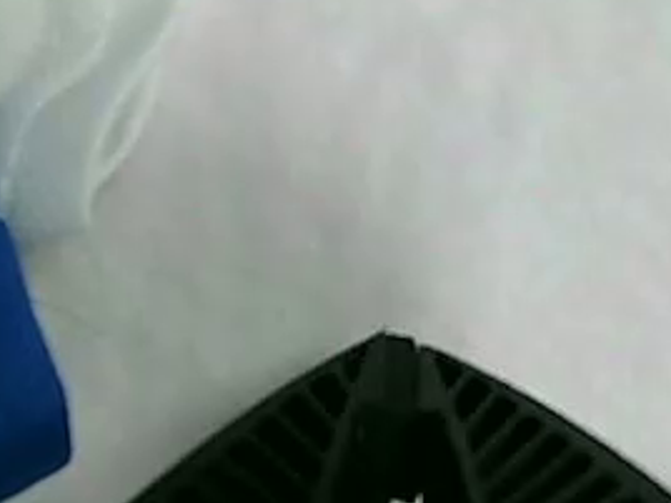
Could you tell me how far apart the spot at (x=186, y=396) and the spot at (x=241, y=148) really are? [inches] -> 1.3 inches
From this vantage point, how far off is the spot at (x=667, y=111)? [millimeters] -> 138 millimeters
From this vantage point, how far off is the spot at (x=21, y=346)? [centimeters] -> 14.0 centimeters
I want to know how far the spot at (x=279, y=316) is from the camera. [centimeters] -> 15.0 centimeters
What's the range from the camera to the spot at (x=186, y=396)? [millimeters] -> 154 millimeters
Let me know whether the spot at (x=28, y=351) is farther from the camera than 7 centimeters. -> yes
